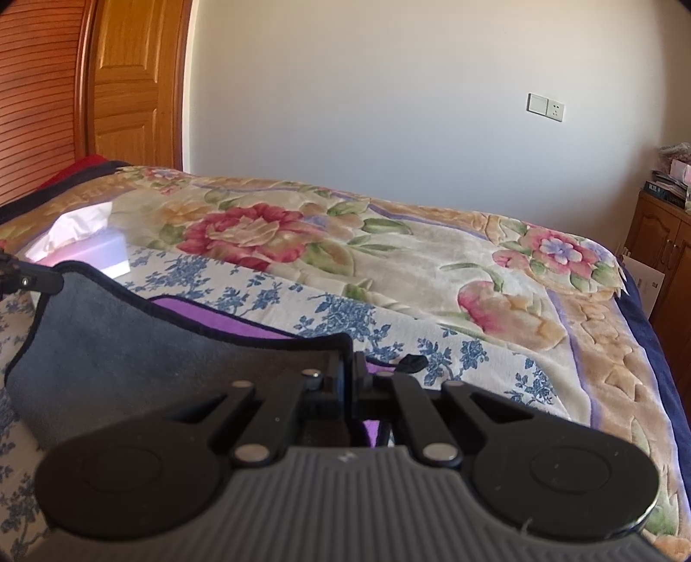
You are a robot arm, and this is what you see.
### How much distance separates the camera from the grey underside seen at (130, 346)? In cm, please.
16.1 cm

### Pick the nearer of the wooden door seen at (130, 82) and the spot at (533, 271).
The spot at (533, 271)

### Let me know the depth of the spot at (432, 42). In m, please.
0.969 m

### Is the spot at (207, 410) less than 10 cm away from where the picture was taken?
Yes

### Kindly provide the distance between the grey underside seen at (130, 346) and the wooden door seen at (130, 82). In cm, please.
156.5 cm

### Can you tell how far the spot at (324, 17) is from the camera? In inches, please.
40.6 in

